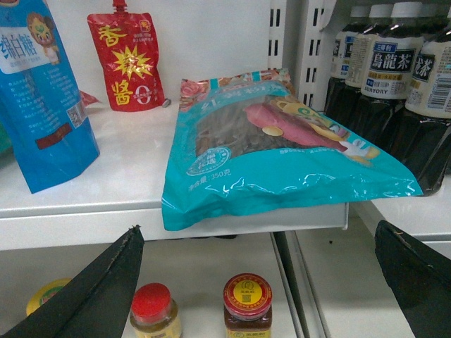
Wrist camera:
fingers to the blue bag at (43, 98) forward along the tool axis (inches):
7.2
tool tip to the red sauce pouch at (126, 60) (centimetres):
44.9
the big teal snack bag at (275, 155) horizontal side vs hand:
right
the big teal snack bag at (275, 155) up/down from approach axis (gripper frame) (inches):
down 1.4
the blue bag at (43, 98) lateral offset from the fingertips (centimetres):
left 17.9
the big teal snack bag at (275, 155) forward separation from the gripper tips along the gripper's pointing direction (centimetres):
14.0
